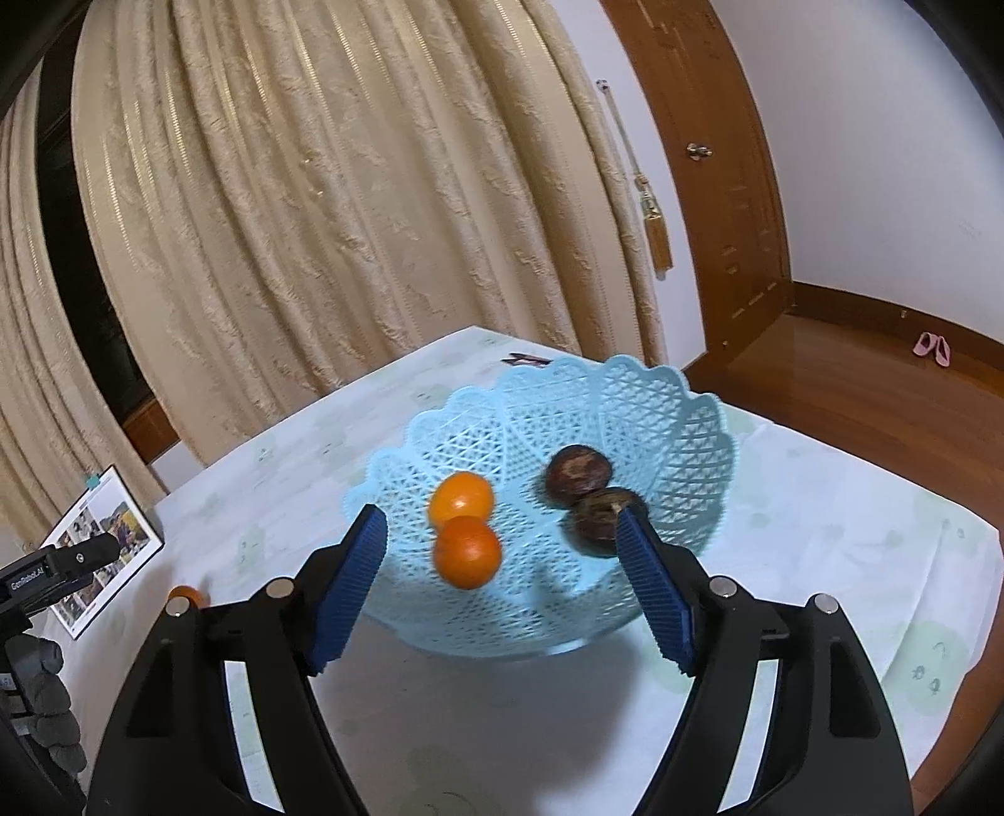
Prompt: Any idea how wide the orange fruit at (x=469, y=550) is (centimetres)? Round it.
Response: It's about 4 cm across.

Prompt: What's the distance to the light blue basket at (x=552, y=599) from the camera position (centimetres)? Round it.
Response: The camera is 18 cm from the light blue basket at (x=552, y=599).

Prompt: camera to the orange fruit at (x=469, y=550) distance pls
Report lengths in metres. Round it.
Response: Somewhere near 0.19 m.

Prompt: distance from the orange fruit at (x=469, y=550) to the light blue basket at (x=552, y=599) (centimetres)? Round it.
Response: About 5 cm.

